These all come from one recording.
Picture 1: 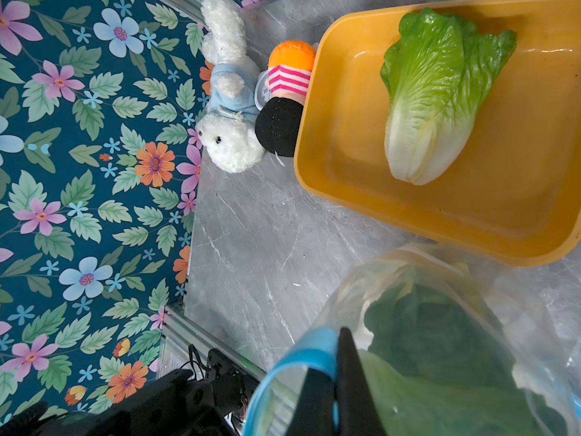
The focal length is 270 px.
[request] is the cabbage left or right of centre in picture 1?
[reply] right
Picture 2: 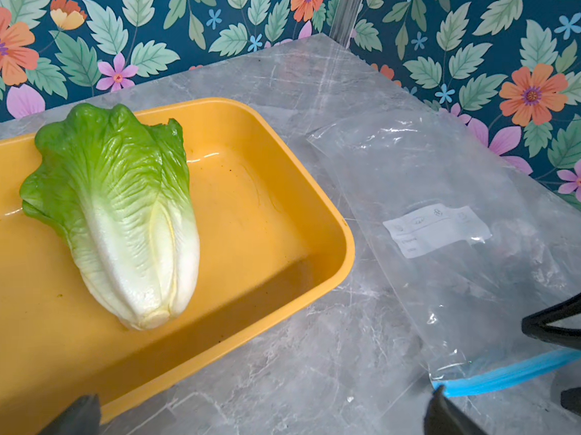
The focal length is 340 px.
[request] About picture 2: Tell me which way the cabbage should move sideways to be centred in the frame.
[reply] right
